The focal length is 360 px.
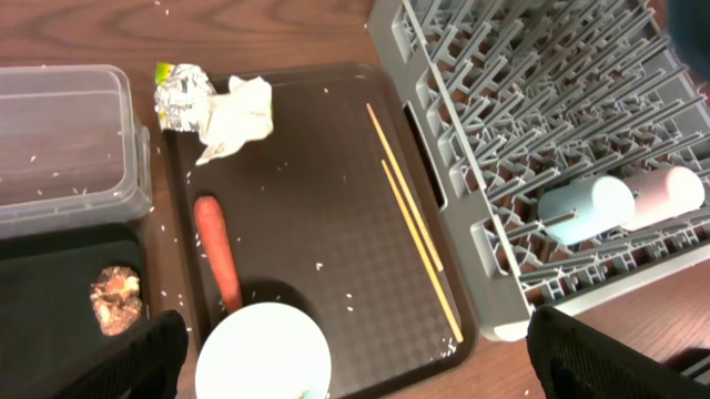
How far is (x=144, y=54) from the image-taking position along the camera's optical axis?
0.45 m

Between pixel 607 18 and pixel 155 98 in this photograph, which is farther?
pixel 607 18

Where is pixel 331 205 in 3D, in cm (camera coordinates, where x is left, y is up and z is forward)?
(3.2, -0.7, 43.6)

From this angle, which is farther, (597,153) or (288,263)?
(597,153)

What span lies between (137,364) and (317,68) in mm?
465

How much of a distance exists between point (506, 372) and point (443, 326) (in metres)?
0.10

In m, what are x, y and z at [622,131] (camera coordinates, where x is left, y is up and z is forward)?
(-0.422, 0.109, 0.568)

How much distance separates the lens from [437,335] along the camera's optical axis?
1.369 feet

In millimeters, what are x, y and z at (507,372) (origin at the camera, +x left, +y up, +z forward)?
(-178, -206, 425)

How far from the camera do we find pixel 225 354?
0.34 metres

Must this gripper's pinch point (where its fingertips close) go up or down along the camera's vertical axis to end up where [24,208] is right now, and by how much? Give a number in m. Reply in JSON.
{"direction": "up", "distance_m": 0.027}

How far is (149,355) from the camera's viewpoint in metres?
0.08

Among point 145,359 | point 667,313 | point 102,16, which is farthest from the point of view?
point 667,313

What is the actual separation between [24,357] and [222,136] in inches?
10.73

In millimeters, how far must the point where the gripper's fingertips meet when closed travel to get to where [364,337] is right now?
325

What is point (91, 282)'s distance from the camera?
0.35 m

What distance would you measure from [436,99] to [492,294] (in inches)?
9.14

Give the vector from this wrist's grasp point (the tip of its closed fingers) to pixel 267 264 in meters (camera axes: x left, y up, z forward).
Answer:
(0.098, -0.038, 0.304)

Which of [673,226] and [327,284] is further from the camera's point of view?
[673,226]

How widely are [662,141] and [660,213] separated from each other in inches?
8.09

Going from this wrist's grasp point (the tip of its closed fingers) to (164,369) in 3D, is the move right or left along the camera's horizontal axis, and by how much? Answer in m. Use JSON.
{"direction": "left", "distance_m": 0.045}

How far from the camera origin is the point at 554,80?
57.0 centimetres

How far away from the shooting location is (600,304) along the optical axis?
482mm

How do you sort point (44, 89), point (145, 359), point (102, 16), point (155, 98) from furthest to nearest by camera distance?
point (102, 16)
point (155, 98)
point (44, 89)
point (145, 359)

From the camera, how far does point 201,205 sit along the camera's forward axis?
0.38 metres

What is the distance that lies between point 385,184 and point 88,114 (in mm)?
337

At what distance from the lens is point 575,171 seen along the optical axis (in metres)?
0.49
